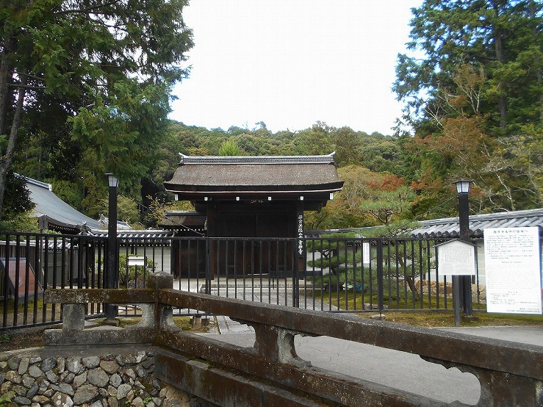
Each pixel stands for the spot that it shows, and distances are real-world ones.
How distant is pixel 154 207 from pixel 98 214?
6.52m

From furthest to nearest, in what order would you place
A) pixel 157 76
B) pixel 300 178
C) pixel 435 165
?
1. pixel 435 165
2. pixel 300 178
3. pixel 157 76

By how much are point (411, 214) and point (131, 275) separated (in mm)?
14640

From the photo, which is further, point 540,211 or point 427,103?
point 427,103

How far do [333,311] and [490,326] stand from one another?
247 cm

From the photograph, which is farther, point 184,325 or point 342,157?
point 342,157

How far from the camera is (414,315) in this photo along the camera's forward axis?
7.97 meters

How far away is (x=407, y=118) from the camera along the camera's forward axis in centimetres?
2752

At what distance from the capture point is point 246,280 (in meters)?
14.9

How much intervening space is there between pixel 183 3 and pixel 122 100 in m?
2.52

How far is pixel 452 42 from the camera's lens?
995 inches

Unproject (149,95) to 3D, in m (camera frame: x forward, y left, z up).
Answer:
(6.74, 1.86, 1.64)

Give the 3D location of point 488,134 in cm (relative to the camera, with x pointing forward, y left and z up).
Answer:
(2232, -1091, 350)

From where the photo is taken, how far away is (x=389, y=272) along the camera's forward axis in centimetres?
866

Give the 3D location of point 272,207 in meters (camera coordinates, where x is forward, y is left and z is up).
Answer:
(16.61, -0.06, -0.15)

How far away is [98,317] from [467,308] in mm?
5815

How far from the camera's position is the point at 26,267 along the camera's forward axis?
5.06 metres

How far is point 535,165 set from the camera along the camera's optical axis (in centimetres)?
1574

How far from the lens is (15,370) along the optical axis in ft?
14.9

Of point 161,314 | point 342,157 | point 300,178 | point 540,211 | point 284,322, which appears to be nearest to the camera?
point 284,322

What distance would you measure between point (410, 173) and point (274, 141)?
71.2ft

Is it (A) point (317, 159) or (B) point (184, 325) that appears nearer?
(B) point (184, 325)

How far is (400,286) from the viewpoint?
11297mm
